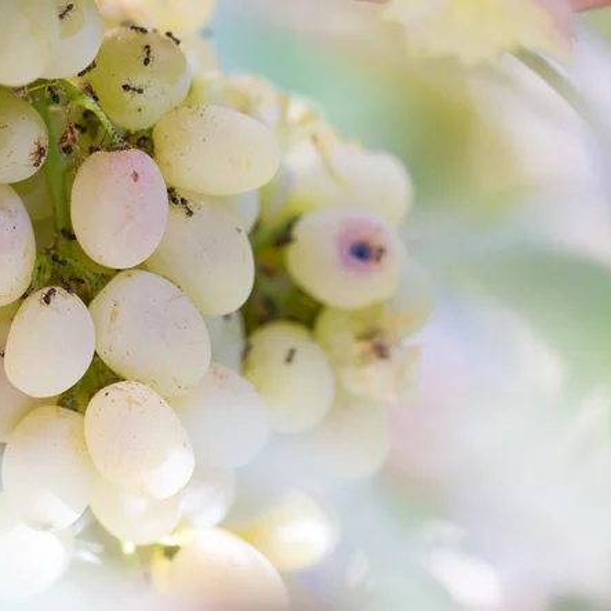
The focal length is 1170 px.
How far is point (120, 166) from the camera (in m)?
0.20
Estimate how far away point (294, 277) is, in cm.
27.1
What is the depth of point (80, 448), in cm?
21.6
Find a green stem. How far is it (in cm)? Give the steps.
Position in the image: (55, 178)
Endpoints: (42, 94), (66, 255)
Apparent size = sqrt((66 - 42)^2 + (255 - 94)^2) = 163 px
Real size: about 3.1 cm
Depth = focal length * real size / apparent size = 1170 * 3.1 / 163 = 22.3 cm
